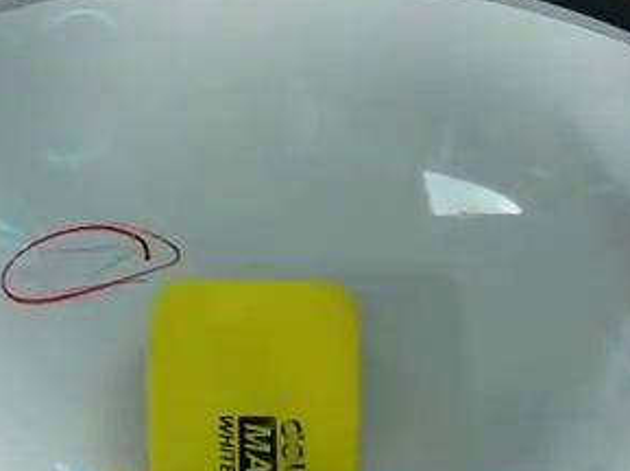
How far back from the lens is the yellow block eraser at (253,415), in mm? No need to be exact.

86

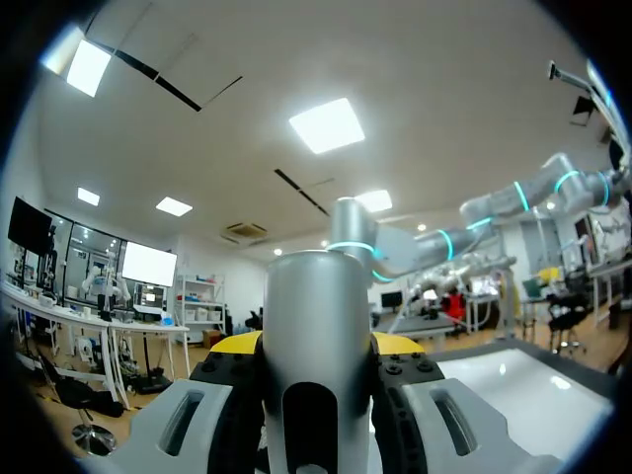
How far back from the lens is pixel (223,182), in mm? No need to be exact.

2648

